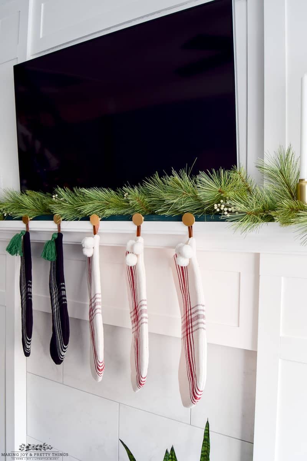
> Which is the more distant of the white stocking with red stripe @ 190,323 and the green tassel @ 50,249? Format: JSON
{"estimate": "green tassel"}
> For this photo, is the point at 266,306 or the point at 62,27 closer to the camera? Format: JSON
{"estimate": "point at 266,306"}
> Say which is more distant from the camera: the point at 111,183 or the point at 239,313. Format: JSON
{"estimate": "point at 111,183"}
